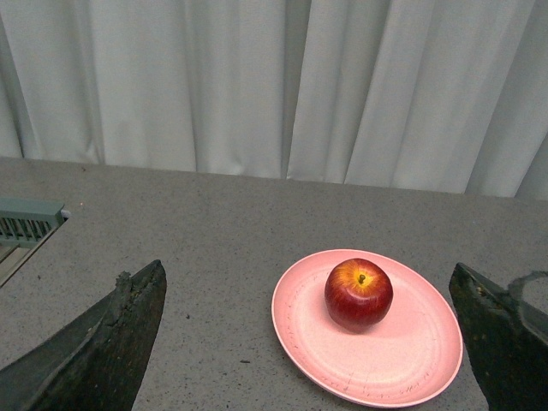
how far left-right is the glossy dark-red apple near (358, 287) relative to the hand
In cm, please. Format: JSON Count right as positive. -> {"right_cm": 8.6}
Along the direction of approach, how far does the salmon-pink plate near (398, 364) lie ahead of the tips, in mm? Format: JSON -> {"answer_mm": 164}
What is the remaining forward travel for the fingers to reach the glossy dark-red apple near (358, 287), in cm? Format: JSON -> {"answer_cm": 21.3}
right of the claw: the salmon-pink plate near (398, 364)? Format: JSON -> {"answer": true}
